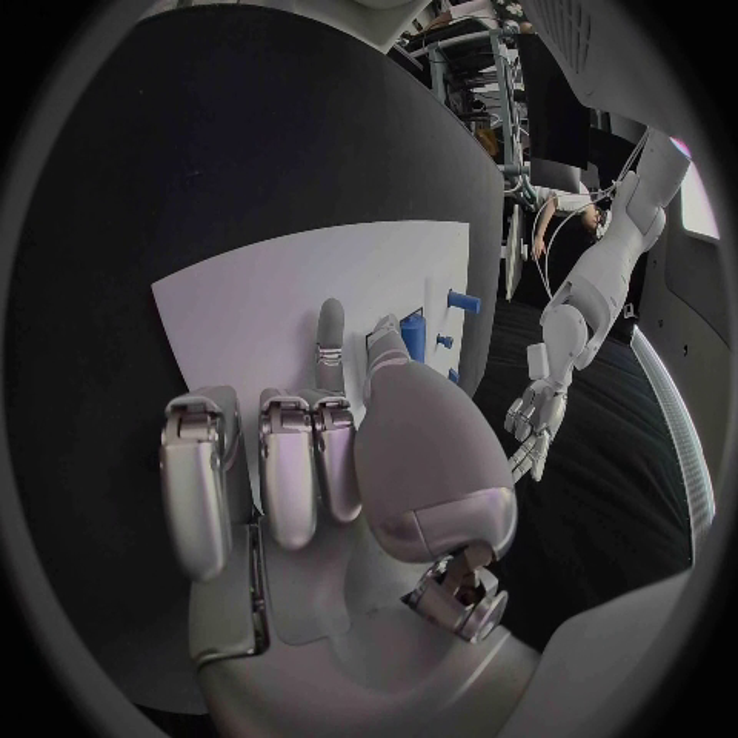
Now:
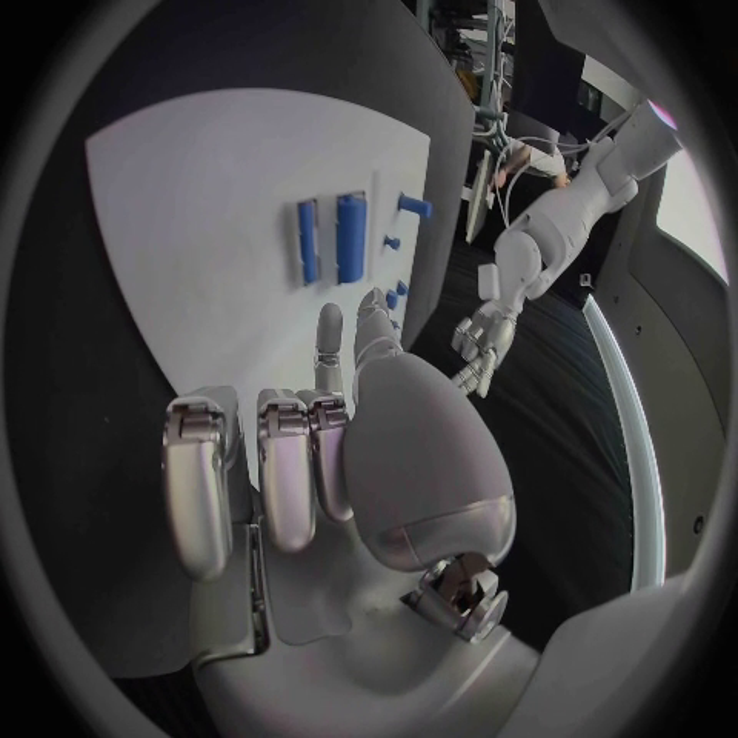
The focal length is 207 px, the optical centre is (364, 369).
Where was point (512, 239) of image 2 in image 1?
[557, 313]
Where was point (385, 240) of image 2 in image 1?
[437, 339]
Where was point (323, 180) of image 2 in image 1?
[384, 303]
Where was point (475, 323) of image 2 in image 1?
[527, 402]
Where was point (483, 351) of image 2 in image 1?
[536, 431]
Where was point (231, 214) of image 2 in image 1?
[307, 353]
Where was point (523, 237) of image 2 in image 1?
[568, 310]
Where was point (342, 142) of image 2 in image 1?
[397, 261]
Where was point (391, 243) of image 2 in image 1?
[443, 341]
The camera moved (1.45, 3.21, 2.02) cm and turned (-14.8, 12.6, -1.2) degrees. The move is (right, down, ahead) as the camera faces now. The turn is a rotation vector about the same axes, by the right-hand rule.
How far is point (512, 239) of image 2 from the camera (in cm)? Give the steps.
Match in image 1: (557, 313)
Lens distortion: too large to triangulate
Depth: about 26.4 cm
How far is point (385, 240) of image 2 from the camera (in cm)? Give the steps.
Match in image 1: (437, 339)
Lens distortion: too large to triangulate
Depth: about 24.6 cm
